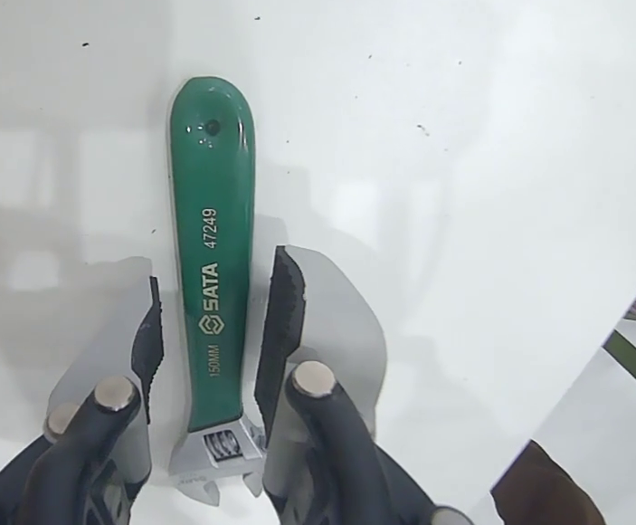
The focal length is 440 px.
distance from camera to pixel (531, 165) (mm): 124
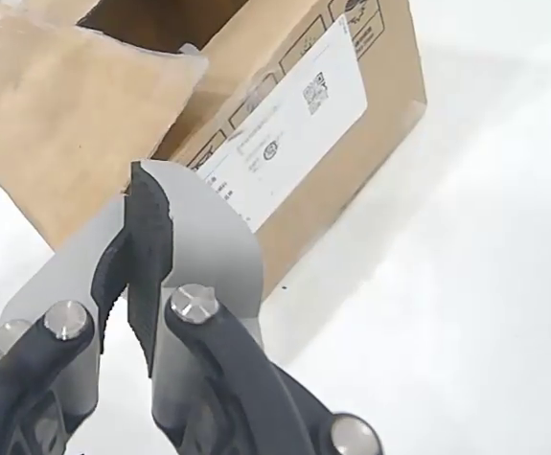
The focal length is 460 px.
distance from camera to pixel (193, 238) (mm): 98
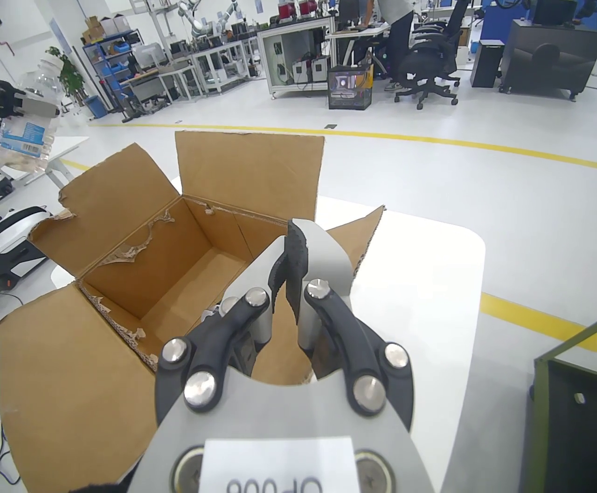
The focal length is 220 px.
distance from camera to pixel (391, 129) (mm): 2063
